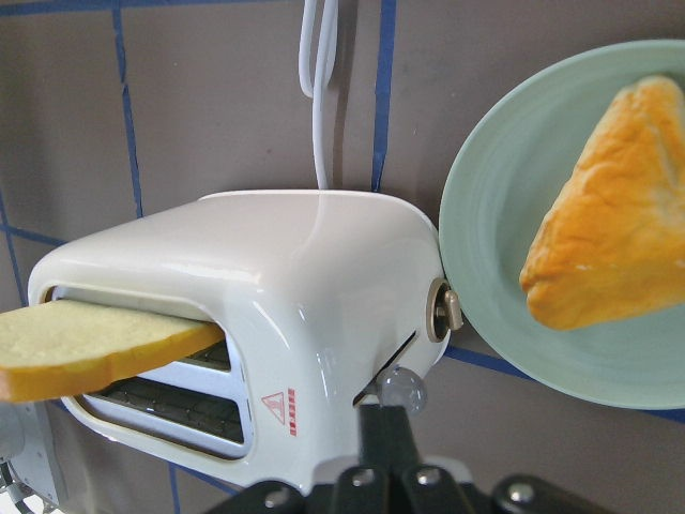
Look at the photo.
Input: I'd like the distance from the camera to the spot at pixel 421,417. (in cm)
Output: Approximately 38.8 centimeters.
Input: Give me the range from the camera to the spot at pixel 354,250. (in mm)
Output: Approximately 256 millimeters.
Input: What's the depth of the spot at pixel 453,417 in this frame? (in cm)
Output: Somewhere near 37.4 centimeters.
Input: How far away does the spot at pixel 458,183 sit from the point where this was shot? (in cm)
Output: Around 29.6 centimeters.
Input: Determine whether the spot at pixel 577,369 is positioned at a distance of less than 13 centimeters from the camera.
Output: No
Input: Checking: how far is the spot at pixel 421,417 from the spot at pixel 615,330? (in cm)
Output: About 16.2 centimeters, straight-line.
